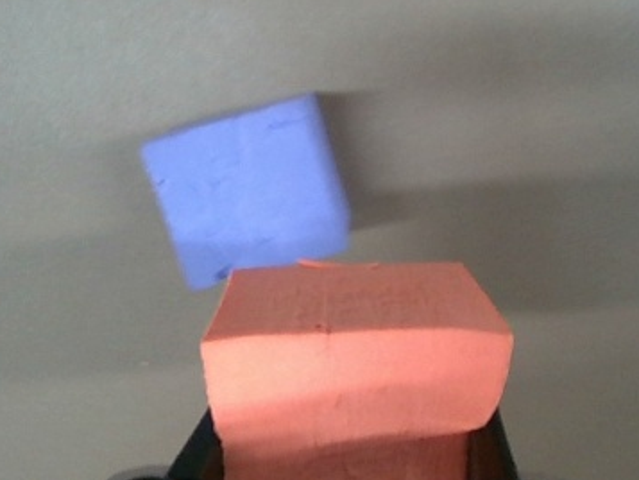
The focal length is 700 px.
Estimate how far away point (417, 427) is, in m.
0.142
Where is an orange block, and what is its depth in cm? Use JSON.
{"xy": [353, 436], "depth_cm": 14.0}
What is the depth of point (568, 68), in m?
0.308
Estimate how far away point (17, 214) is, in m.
0.310
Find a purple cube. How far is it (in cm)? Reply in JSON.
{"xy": [246, 188], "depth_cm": 25.5}
